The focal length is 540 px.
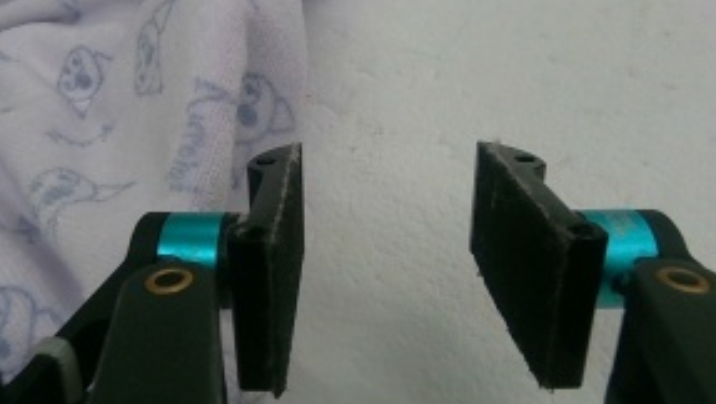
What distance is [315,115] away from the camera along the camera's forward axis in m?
0.18

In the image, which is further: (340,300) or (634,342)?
(340,300)

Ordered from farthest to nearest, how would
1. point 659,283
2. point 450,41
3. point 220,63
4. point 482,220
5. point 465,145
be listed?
point 450,41
point 465,145
point 220,63
point 482,220
point 659,283

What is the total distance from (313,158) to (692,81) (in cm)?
11.9

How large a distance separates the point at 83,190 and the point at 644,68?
0.18m

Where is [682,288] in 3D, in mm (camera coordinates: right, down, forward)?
(38, 10, 66)

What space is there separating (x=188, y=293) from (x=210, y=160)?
68 millimetres

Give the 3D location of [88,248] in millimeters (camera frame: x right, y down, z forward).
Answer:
(-71, 12, 141)

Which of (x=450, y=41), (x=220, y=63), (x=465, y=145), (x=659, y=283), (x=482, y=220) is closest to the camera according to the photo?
(x=659, y=283)

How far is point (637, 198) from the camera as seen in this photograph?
150 mm

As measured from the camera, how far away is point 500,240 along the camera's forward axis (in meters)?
0.10

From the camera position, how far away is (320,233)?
15.7cm

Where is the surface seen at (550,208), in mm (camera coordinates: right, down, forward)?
(27, 1, 79)

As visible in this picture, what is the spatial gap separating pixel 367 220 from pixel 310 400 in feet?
0.17

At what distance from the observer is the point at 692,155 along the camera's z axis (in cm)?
15.4

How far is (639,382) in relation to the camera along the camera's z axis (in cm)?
6.9

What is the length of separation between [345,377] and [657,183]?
99mm

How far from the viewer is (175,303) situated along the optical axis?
6.3 cm

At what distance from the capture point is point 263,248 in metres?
0.07

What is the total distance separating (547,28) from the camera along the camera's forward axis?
0.19m

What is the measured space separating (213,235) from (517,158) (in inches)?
2.15

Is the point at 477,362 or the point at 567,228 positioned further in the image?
the point at 477,362

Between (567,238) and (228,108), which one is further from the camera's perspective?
(228,108)
